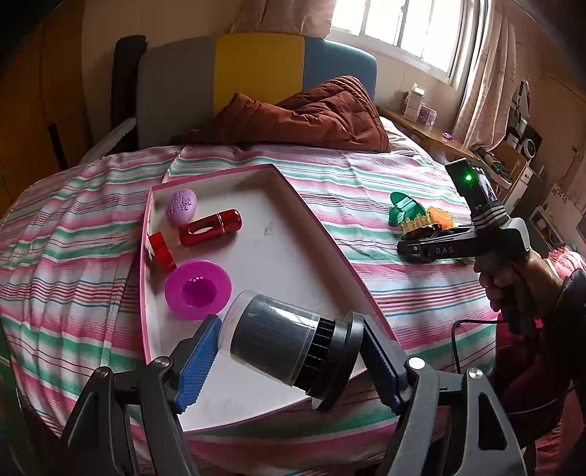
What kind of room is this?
A bedroom
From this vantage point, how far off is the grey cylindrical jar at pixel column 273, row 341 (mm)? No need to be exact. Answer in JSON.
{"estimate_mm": 93}
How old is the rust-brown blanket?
Can't tell from the photo
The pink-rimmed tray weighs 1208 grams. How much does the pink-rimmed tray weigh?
The pink-rimmed tray weighs 1208 grams.
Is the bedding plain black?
No, the bedding is striped in pink, white and green.
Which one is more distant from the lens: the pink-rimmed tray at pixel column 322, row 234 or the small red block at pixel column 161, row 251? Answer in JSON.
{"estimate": "pink-rimmed tray"}
